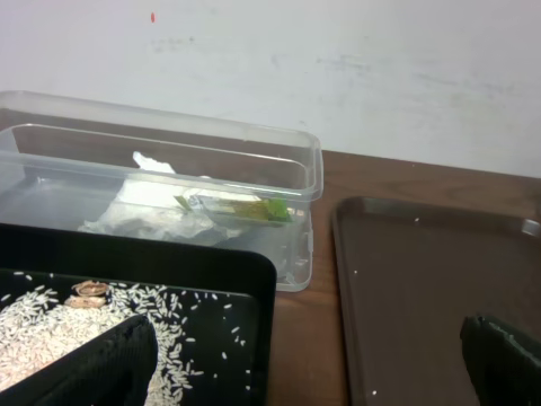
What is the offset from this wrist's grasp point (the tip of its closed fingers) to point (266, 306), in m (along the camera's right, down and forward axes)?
(-0.011, 0.050, 0.204)

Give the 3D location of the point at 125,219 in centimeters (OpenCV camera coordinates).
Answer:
(-11.8, 1.3, 31.4)

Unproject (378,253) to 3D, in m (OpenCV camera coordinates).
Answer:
(0.116, 0.054, 0.383)

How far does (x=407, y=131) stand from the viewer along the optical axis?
59.3cm

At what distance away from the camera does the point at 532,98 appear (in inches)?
21.92

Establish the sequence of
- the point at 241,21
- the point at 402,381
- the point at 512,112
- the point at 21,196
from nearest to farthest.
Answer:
the point at 402,381, the point at 21,196, the point at 241,21, the point at 512,112

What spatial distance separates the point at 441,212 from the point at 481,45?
0.899 feet

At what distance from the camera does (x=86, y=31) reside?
0.521 metres

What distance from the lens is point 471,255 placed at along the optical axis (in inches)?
15.42

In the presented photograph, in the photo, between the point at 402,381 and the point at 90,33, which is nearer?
the point at 402,381

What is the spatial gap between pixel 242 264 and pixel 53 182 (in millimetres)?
165

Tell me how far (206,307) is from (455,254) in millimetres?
275

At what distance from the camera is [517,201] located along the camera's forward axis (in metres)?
0.518

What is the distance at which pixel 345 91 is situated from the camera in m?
0.559

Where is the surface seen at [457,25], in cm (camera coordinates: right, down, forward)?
(27.1, -25.8, 50.4)

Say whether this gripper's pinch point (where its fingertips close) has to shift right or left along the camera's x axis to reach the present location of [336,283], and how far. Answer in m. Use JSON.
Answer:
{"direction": "right", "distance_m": 0.054}

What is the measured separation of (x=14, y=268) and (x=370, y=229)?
34.3 centimetres

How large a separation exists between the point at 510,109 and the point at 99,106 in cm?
60.1

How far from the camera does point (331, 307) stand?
1.040 feet

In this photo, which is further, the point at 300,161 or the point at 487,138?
the point at 487,138

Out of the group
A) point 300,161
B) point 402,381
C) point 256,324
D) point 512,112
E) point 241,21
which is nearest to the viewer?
point 402,381

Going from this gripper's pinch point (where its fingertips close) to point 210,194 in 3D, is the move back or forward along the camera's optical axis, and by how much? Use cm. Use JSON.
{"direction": "forward", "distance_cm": 19.8}

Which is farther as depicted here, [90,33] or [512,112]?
[512,112]

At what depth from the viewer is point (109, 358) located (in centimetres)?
8.4

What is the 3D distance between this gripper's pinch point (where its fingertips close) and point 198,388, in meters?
0.184

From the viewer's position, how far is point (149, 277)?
321mm

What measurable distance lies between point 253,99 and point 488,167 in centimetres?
43.3
